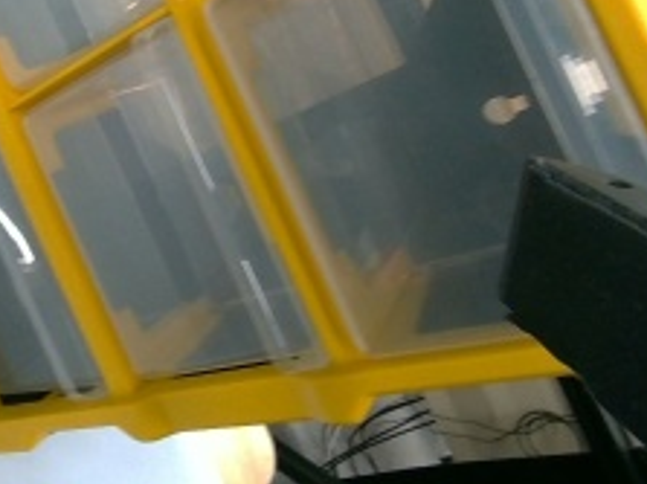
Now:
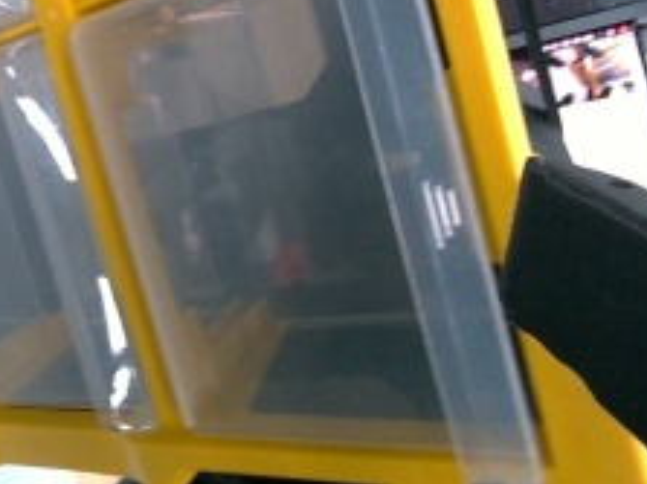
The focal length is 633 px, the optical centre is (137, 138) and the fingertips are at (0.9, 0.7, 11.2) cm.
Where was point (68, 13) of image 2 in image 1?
out of view
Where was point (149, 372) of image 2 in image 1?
[316, 314]
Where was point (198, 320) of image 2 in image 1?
[352, 262]
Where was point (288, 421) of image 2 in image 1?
[455, 334]
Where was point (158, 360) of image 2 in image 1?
[324, 302]
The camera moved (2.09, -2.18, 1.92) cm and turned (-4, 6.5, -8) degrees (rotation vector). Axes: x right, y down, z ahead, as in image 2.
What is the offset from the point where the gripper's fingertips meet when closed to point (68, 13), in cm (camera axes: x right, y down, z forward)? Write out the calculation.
Same point in image 1: out of view, so can't triangulate
Estimated depth ≈ 16.5 cm
Right of the camera = (x - centre x) · depth / focal length = (68 - 137) · 16.5 / 633 = -1.8 cm
Down from the camera = (y - centre y) · depth / focal length = (13 - 138) · 16.5 / 633 = -3.3 cm
From the fingertips = (right, down, depth) - fingertips = (-1.8, -3.3, 16.5) - (0.9, 0.7, 11.2) = (-2.7, -4.0, 5.3) cm
Would the fingertips close on that exact spot? no
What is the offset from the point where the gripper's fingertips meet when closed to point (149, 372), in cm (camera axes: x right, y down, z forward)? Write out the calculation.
Same point in image 1: (316, 314)
Lens distortion: small
Corrected for the turn = (316, 314) rotated by (4, -6.5, 8) degrees = (216, 281)
Shift in y = 281 - 372 = -91 px
Pixels from centre = 281 - 138 = 143 px
Depth = (focal length · move down - pixels from centre · move ahead) / shift = (633 · (-2.18) - 143 · 1.92) / (-91) = (-1379.94 - 274.56) / (-91) = -1654.5 / (-91) = 18.2 cm
Right of the camera = (x - centre x) · depth / focal length = (149 - 137) · 18.2 / 633 = 0.3 cm
Down from the camera = (y - centre y) · depth / focal length = (372 - 138) · 18.2 / 633 = 6.7 cm
From the fingertips = (right, down, depth) - fingertips = (0.3, 6.7, 18.2) - (0.9, 0.7, 11.2) = (-0.6, 6.0, 7.0) cm
Would the fingertips close on that exact spot? no
